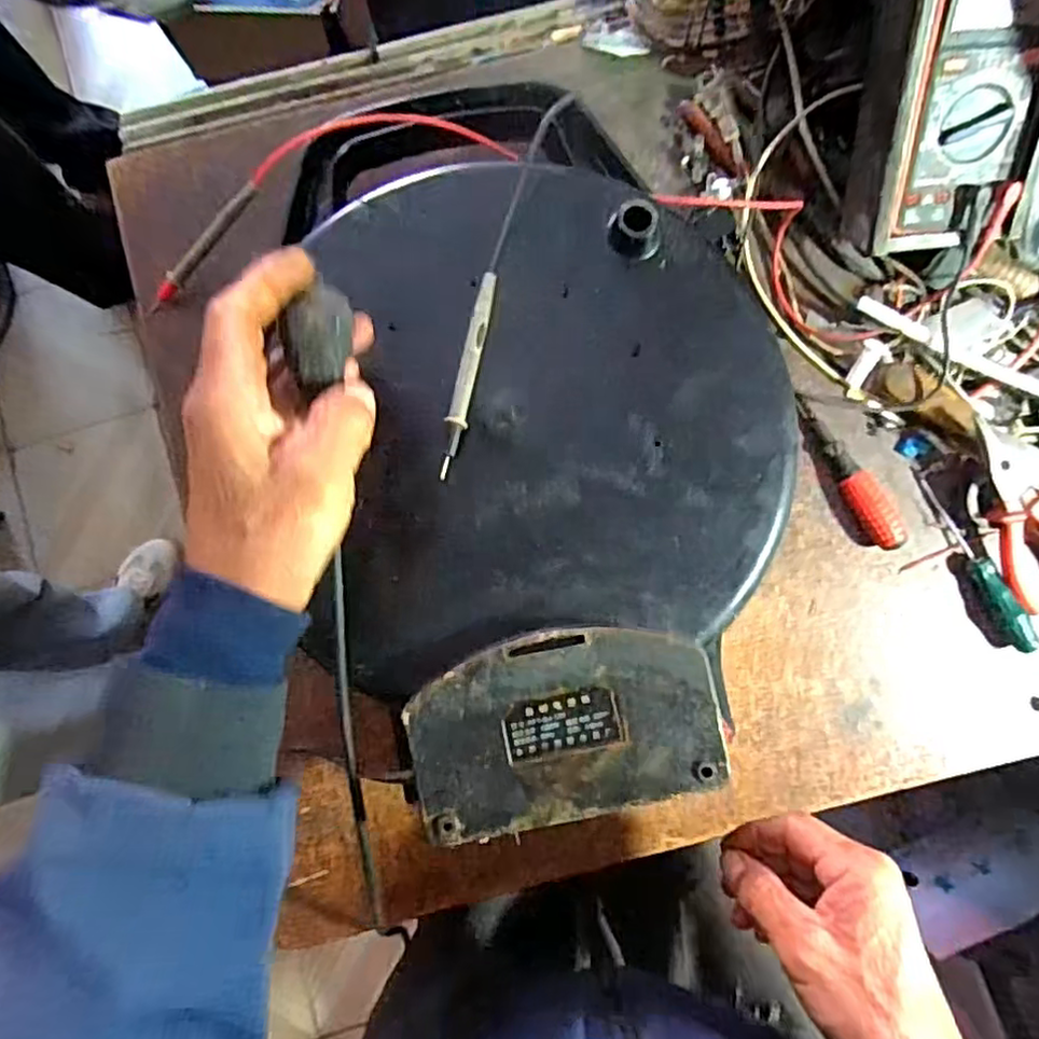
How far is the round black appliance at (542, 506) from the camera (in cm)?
39.7
